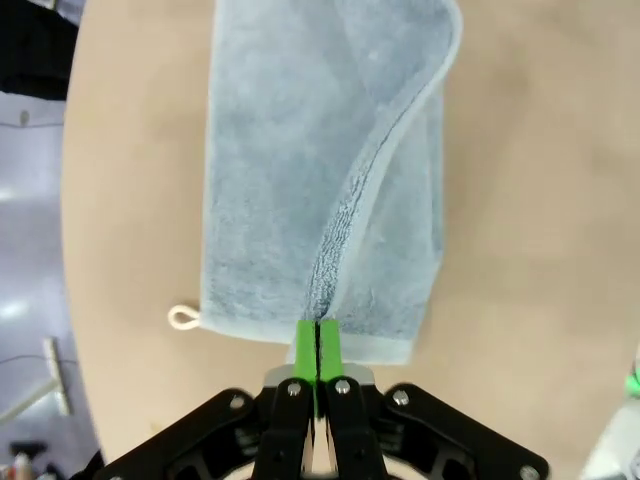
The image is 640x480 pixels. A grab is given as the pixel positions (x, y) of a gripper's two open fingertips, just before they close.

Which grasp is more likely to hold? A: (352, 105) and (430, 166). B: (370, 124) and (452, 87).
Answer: A

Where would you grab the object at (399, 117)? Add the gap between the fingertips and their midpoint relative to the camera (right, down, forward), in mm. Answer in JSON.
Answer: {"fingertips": [[406, 67], [450, 97]], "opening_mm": 34, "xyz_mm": [70, -105, 209]}

